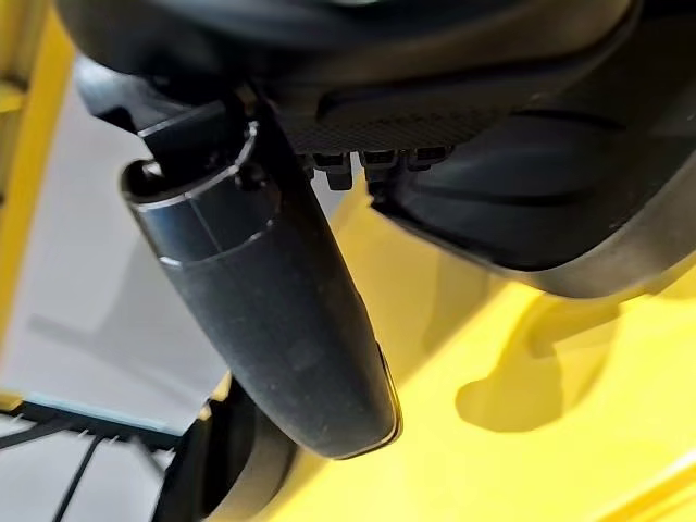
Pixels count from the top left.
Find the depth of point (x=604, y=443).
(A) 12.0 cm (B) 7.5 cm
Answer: A
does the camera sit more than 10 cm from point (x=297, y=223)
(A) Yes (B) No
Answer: B
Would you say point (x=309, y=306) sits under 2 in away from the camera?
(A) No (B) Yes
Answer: A
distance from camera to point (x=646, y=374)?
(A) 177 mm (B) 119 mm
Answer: B
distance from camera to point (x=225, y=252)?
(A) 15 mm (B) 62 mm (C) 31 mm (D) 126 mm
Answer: B
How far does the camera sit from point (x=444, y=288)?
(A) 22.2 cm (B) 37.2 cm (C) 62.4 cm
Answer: A
